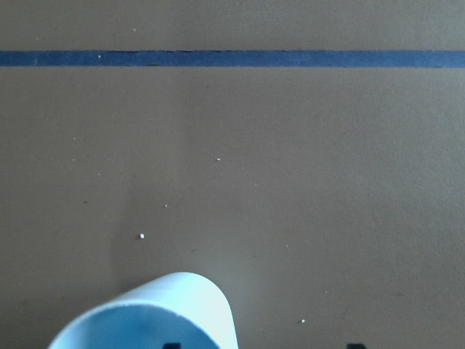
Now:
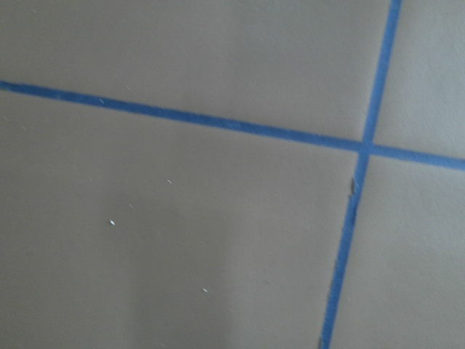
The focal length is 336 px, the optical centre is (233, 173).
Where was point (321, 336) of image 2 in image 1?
out of view
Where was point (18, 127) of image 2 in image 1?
[50, 160]
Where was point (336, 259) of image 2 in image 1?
out of view
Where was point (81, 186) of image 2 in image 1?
[155, 235]
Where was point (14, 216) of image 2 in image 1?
[58, 292]
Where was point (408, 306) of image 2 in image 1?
out of view
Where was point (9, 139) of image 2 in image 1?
[39, 179]
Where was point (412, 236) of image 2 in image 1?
out of view
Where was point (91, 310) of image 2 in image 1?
out of view
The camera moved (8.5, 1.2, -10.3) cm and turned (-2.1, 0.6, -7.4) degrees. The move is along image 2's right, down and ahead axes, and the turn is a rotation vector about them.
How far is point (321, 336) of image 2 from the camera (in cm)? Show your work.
Same point in image 1: out of view, so can't triangulate
Depth by eye ≈ 29.8 cm
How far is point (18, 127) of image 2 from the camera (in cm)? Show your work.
Same point in image 1: (50, 160)
Lens distortion: small
Corrected for the turn = (50, 160) rotated by (2.1, -0.6, 7.4) degrees = (49, 124)
Parallax in x = 49 − 18 = 31 px
Pixels from centre = 49 − 233 = -184 px
Depth = (focal length × move right − pixels from centre × move ahead) / parallax = (336 × 8.5 − (-184) × (-10.3)) / 31 = (2856 − 1895.2) / 31 = 960.8 / 31 = 31.0 cm
